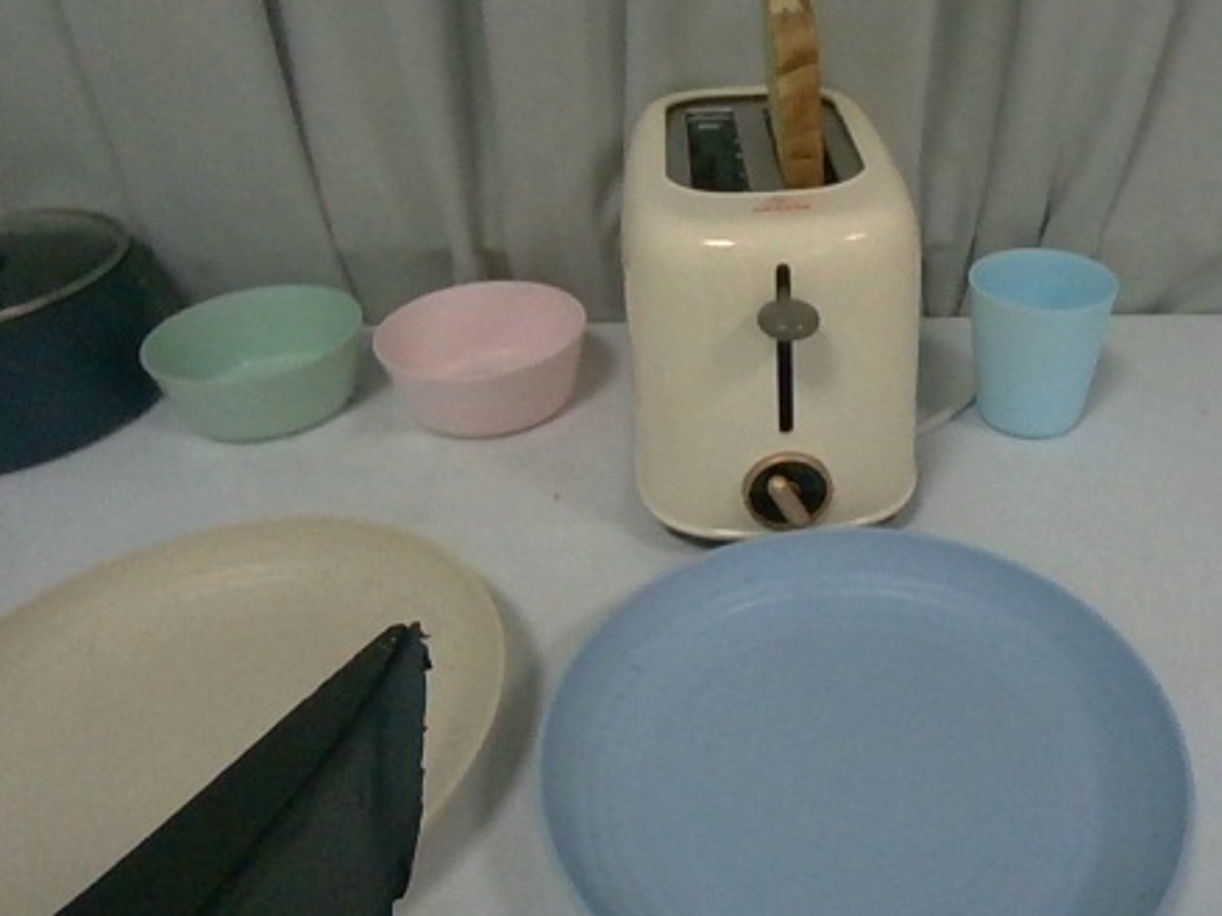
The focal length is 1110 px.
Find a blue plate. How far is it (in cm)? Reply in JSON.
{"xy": [872, 772], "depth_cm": 40.6}
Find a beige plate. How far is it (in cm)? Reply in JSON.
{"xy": [129, 705], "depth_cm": 43.9}
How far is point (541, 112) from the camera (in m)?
0.640
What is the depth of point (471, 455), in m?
0.607
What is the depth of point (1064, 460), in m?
0.593
